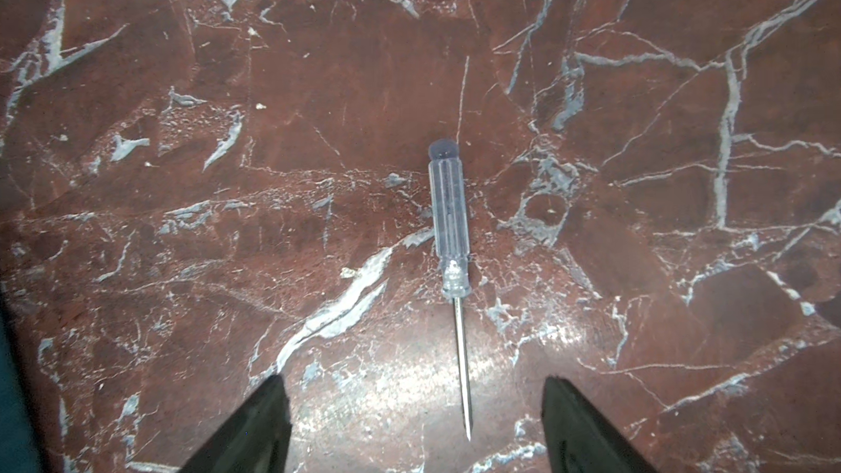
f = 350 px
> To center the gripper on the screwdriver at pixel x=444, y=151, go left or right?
right
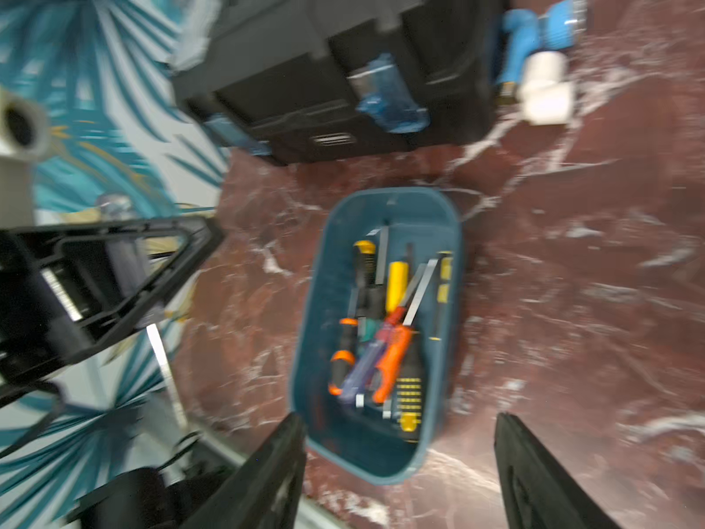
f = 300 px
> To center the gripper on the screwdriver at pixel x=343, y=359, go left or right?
left
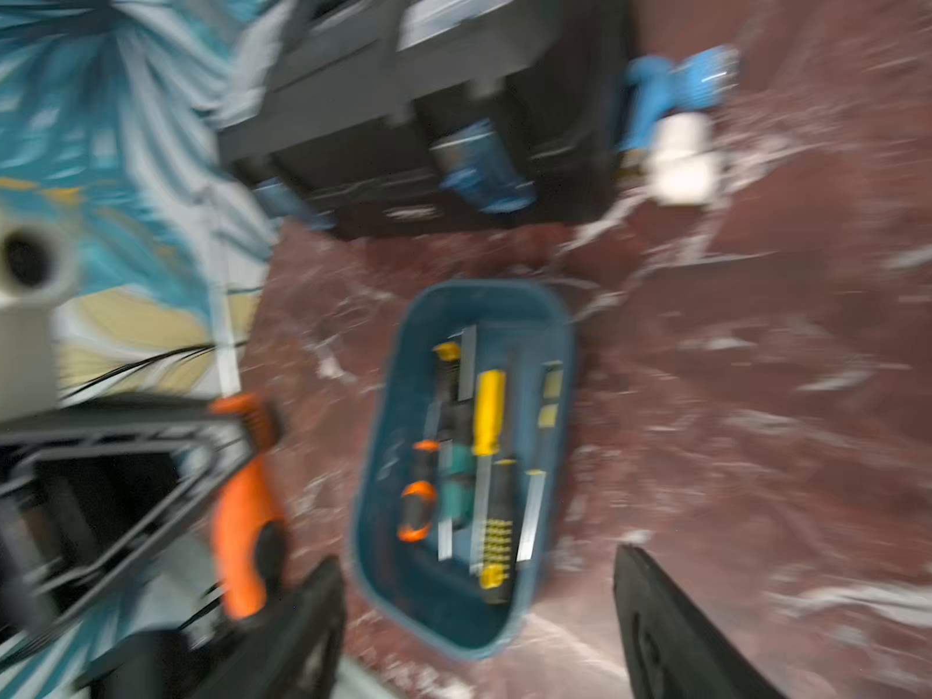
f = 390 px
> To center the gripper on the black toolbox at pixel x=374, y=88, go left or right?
left
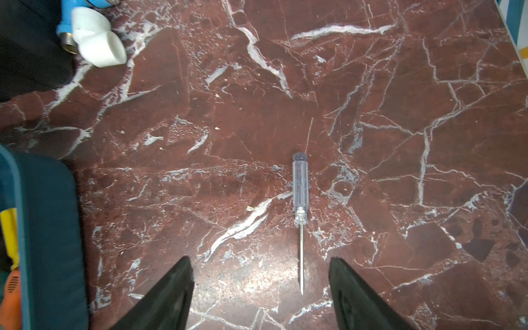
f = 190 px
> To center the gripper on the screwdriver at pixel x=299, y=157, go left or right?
right
